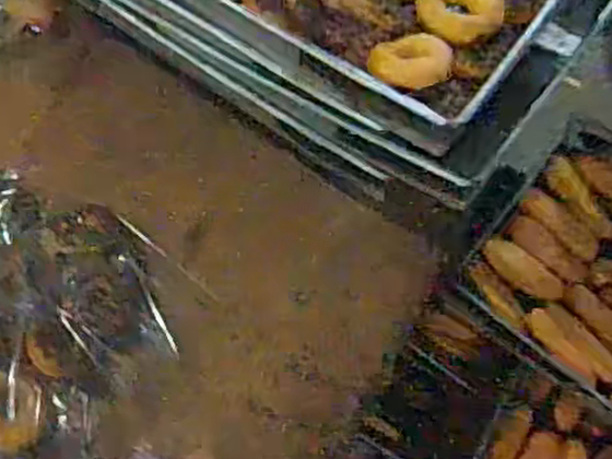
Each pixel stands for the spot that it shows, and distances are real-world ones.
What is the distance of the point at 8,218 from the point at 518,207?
2.245ft

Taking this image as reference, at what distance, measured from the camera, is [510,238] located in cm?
111.8

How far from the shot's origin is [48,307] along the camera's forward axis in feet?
2.741

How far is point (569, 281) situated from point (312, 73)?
1.525 ft

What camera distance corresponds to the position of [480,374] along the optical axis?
39.96 inches

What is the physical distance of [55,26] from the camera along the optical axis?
101.1 centimetres

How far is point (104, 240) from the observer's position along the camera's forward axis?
0.908 m

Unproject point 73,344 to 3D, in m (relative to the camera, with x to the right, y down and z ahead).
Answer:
(-0.260, 0.129, 0.833)

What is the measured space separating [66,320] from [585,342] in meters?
0.692

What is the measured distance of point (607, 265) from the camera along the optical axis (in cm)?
115.7

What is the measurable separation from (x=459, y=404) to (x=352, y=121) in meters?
0.391

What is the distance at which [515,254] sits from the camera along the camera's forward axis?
1.115 meters

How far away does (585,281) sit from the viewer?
109.8 centimetres

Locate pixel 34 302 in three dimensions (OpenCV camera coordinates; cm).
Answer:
(-30.3, 8.1, 83.0)

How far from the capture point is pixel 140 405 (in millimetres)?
853

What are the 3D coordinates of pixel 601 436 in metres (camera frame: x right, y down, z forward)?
(0.380, 0.272, 1.039)
